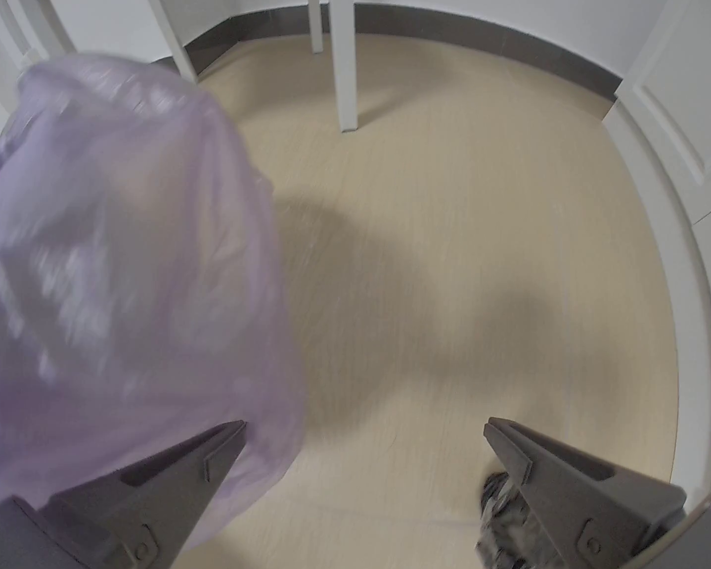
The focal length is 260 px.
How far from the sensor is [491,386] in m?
0.228

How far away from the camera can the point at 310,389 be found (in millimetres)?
236

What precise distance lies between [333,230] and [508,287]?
21.5 cm

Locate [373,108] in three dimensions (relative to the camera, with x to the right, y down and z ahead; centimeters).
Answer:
(2.9, -30.7, 39.7)

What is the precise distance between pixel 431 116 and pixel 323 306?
0.376 m

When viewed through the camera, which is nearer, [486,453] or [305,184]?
[486,453]

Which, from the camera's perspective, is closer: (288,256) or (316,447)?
(316,447)

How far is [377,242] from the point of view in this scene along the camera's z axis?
0.293 meters

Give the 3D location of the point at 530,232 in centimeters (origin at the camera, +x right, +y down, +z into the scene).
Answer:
(23.1, -7.1, 29.5)

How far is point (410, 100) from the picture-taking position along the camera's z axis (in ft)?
1.339

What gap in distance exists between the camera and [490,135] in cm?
37.0

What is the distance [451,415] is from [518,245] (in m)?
0.222

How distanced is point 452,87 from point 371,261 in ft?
1.461

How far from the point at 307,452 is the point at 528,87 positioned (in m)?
0.836

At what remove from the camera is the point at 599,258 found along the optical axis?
0.278 m

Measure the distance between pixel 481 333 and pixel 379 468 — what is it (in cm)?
17.1

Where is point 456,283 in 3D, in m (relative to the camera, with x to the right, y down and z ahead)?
(0.111, -0.002, 0.272)

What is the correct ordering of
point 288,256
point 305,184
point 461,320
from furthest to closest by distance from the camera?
1. point 305,184
2. point 288,256
3. point 461,320

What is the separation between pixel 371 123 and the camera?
37.9 centimetres

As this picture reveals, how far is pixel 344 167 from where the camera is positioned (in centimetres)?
34.1

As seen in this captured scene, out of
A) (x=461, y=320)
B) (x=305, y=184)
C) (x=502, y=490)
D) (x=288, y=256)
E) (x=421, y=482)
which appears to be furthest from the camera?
(x=305, y=184)

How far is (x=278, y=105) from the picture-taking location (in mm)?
415
